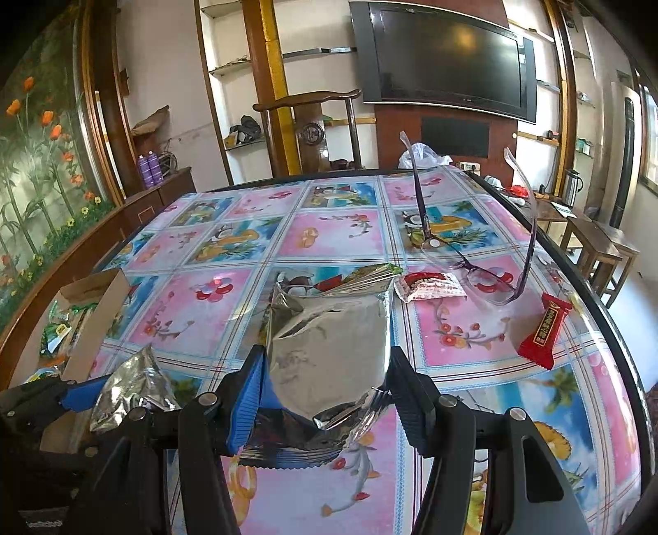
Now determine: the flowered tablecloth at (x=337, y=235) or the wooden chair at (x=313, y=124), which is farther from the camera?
the wooden chair
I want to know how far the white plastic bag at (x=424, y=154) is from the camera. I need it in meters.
roughly 1.27 m
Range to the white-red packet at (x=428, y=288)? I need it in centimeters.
roughly 21 cm
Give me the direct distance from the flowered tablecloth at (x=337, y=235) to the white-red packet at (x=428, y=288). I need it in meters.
roughly 0.16 m
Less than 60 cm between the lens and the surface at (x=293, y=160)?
no
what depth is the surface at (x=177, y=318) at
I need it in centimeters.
roughly 24 cm
